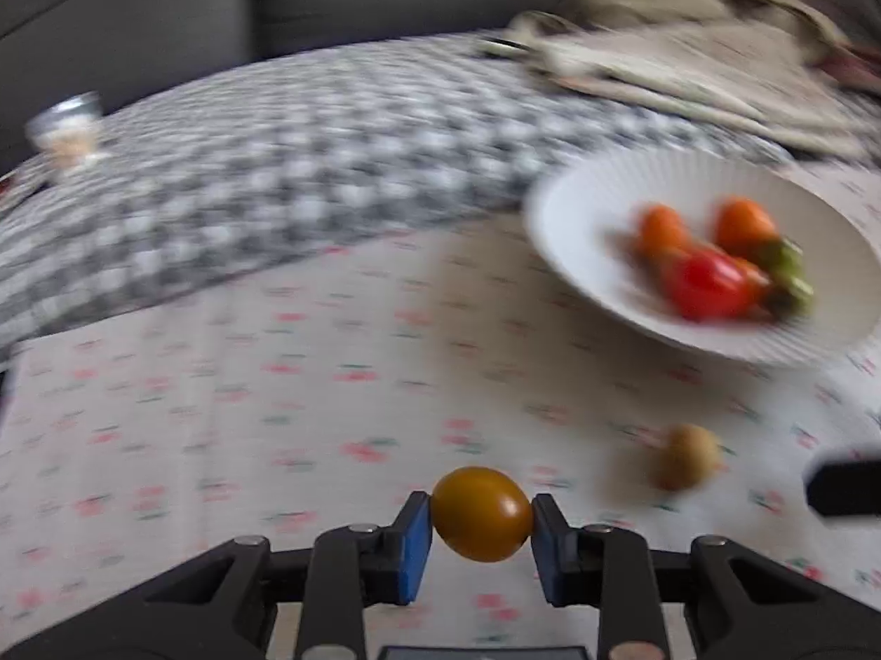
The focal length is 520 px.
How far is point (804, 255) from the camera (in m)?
0.281
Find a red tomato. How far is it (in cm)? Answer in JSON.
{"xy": [705, 285], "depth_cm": 22.9}
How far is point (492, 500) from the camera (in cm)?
13.8
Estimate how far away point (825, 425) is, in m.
0.218
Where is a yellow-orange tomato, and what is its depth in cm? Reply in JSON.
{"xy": [482, 516], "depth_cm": 13.7}
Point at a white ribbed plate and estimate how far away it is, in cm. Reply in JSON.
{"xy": [580, 216], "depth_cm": 29.6}
